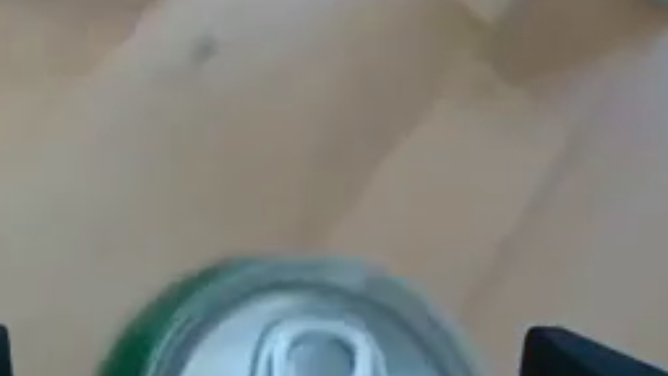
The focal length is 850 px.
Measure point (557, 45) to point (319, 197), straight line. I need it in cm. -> 11.9 centimeters
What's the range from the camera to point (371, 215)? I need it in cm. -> 28.1 centimeters
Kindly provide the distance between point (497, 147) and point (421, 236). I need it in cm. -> 4.7 centimeters
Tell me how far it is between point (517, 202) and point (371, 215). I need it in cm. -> 5.4 centimeters
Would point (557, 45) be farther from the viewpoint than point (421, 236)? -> Yes
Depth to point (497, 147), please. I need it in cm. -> 30.9 centimeters
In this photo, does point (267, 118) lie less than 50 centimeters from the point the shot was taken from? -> Yes
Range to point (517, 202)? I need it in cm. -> 30.2 centimeters
